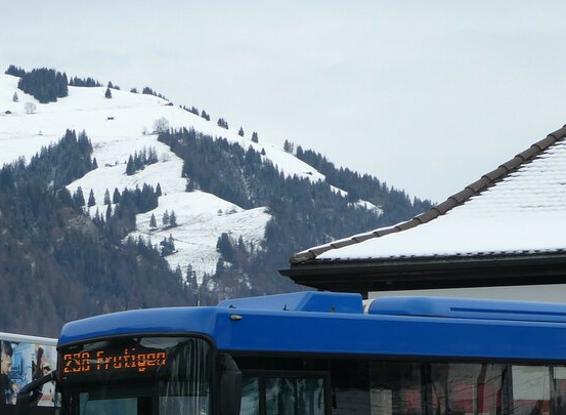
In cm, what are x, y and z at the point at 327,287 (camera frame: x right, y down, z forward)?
(66, 119, 2947)

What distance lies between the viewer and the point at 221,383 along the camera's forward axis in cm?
1564

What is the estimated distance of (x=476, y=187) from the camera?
3060 centimetres

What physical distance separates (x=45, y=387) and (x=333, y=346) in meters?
5.86

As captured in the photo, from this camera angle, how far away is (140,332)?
648 inches

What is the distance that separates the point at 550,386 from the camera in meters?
18.0

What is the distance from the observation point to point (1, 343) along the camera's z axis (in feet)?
65.0

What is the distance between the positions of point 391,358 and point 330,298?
74 centimetres

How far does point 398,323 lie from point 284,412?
1.50 meters

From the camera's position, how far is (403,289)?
92.6 feet

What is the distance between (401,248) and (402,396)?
11.2 m

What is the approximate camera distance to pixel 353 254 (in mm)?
28258

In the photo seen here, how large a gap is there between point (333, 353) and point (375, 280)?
38.7 ft

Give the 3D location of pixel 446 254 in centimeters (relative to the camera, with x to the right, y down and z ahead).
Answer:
(229, 66, 2748)

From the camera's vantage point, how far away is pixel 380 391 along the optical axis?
55.4 ft

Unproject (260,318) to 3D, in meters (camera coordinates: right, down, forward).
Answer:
(-0.19, 0.91, 16.29)

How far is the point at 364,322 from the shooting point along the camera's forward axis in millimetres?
16967

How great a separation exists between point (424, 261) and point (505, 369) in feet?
32.0
